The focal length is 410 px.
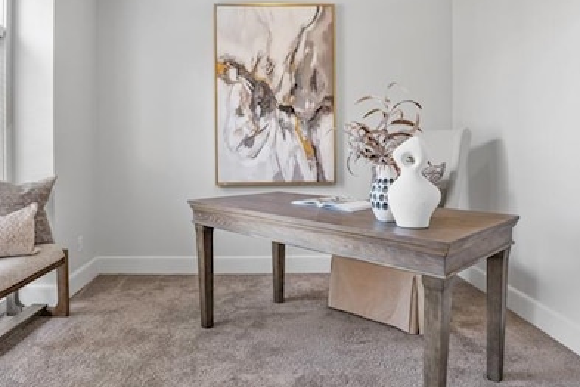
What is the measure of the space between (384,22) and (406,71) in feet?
1.45

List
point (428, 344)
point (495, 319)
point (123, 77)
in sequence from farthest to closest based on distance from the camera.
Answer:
point (123, 77), point (495, 319), point (428, 344)

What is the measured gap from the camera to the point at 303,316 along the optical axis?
2585 millimetres

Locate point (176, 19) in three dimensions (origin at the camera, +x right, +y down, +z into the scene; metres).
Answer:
(-0.93, -1.42, 3.17)

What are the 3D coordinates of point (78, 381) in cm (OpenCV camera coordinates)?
(-92, 81, 184)

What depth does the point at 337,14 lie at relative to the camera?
10.7ft

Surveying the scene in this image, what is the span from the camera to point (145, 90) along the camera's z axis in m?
3.23

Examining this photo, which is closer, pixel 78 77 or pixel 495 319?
pixel 495 319

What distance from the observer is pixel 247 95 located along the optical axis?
3.22 metres

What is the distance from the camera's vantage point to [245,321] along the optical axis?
2.51m

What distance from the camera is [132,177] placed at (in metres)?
3.30

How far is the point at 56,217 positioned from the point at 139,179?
739 mm

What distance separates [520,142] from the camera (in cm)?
258

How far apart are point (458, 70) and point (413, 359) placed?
2279 millimetres

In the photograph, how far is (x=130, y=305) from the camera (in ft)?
8.86

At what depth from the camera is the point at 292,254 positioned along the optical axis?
3435 mm

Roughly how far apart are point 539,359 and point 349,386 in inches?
38.5

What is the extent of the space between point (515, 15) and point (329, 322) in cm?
221

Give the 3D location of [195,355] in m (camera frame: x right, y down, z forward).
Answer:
(-0.47, 0.79, 2.10)

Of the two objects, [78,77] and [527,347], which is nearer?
[527,347]

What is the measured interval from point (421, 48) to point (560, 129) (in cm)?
143

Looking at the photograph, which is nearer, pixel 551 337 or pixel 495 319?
pixel 495 319

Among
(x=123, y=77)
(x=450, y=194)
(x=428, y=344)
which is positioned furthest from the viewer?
(x=123, y=77)
